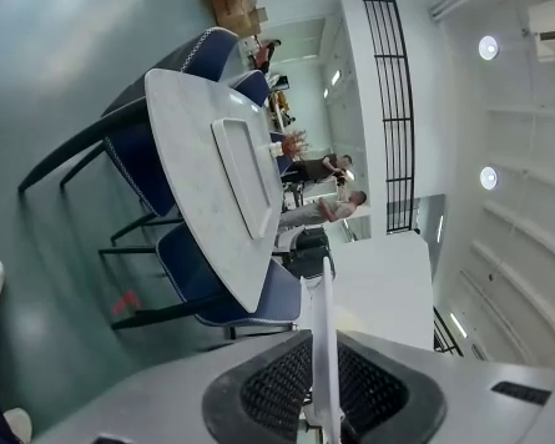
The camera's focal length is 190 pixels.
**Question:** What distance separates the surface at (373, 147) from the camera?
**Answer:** About 374 cm

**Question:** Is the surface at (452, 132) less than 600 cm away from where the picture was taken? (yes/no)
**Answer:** Yes

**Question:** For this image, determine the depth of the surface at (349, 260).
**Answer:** About 379 cm

